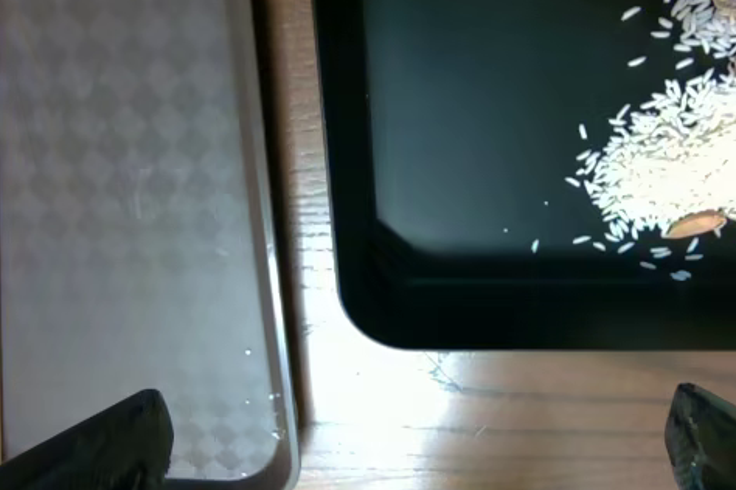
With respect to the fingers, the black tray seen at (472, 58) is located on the right.
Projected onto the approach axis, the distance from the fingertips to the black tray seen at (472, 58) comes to 5.1 in.
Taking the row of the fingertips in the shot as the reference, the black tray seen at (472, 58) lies above it.
